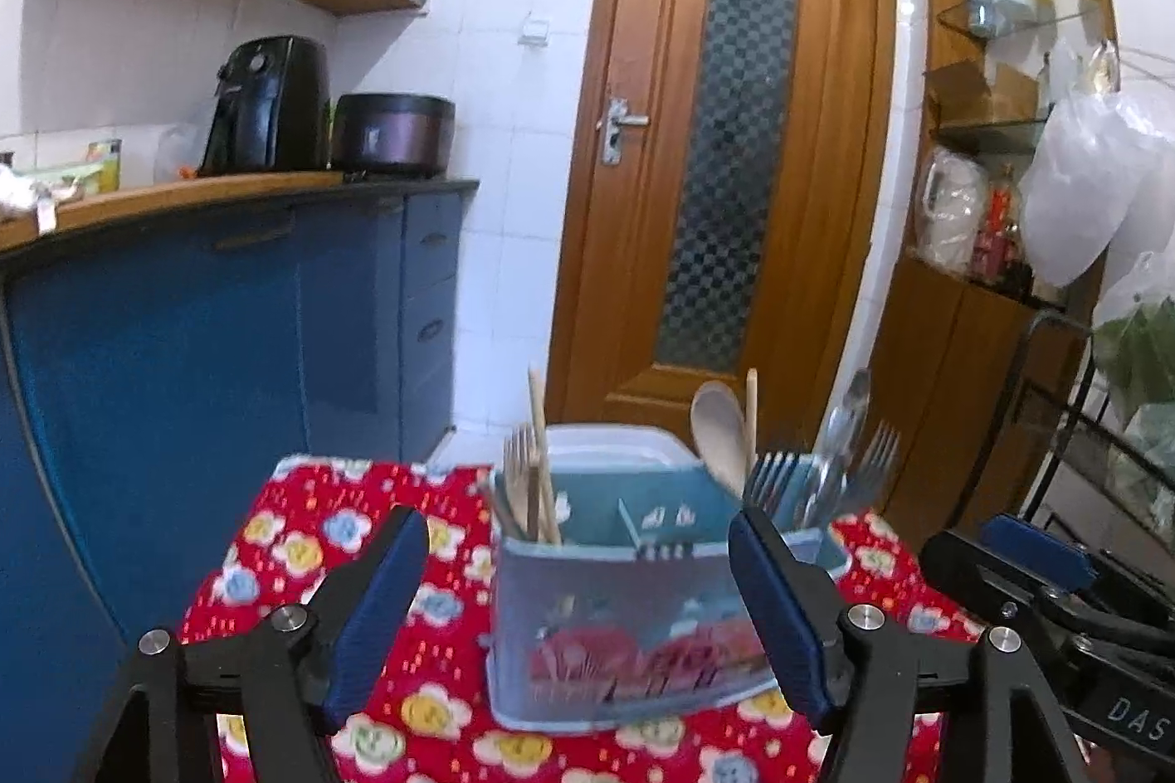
From the image, the width of the wooden spoon at 720,437 is estimated at 2.6 cm.
The wooden spoon at 720,437 sits 25.0 cm from the camera.
Of the two, the air fryer at 270,105 and the red flowered cloth at 461,765, the farther is the air fryer.
For the wooden door at 727,143 versus the cooker at 395,134, the deeper object is the wooden door.
